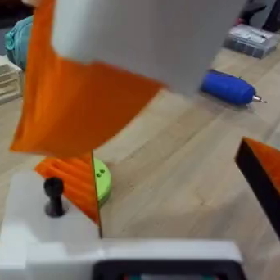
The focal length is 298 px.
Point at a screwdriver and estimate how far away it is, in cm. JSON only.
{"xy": [228, 85], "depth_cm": 54.9}
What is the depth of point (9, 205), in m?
0.119
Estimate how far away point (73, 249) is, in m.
0.093
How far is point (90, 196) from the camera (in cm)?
12.5
